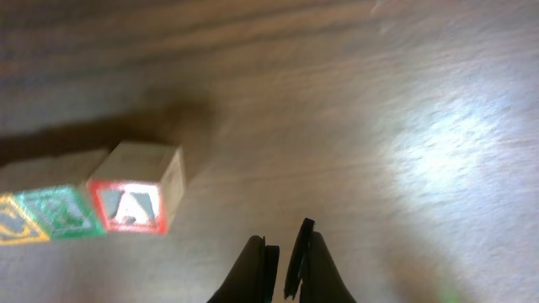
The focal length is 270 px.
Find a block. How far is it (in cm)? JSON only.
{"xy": [136, 183], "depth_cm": 11.4}
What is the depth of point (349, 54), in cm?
11.1
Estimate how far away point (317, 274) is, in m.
0.063
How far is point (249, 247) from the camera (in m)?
0.078
